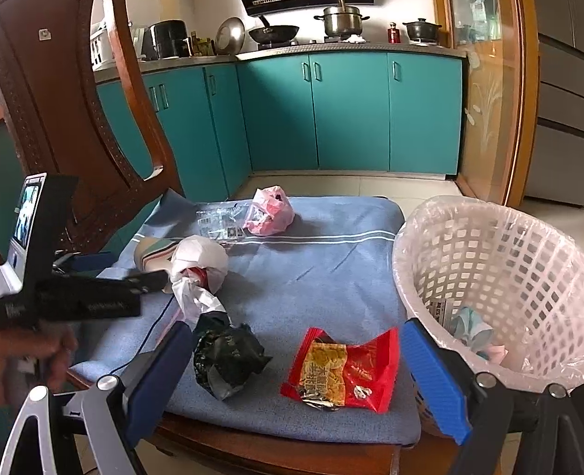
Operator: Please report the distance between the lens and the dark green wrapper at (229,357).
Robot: ~0.206 m
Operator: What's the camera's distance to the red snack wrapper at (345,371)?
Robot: ~0.203 m
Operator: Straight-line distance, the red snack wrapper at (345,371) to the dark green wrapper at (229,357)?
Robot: ~0.091 m
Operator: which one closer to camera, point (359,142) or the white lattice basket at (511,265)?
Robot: the white lattice basket at (511,265)
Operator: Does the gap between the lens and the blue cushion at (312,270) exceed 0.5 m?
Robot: no
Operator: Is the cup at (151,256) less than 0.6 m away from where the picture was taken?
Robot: yes
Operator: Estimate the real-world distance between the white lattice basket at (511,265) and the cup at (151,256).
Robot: ~0.506 m
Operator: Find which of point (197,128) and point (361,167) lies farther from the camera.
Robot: point (361,167)
